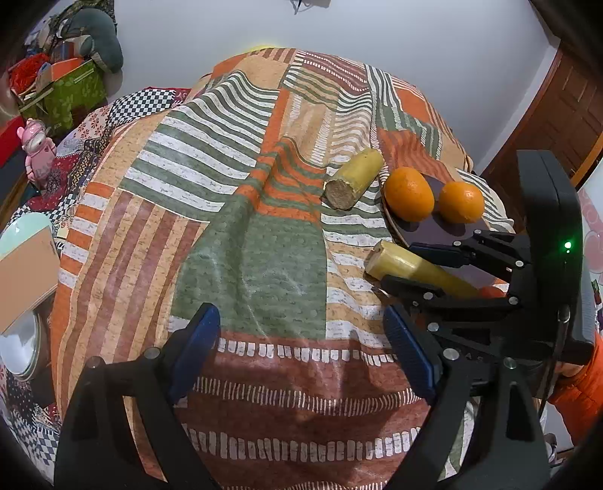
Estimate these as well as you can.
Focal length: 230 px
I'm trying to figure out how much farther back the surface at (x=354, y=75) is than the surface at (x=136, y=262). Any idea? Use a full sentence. Compared with the surface at (x=136, y=262), the surface at (x=354, y=75) is farther from the lens by 32.5 cm.
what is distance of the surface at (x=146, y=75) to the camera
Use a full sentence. The distance from the camera to the surface at (x=146, y=75) is 83.1 cm.
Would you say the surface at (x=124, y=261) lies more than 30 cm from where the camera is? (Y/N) N
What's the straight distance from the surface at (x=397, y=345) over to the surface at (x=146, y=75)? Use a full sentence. In the real scene, the surface at (x=397, y=345) and the surface at (x=146, y=75) are separated by 156.9 cm, point to point.
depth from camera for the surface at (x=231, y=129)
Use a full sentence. As far as I can tell, the surface at (x=231, y=129) is 25.0 cm from the camera.
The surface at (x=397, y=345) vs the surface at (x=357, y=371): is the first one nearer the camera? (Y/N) Y
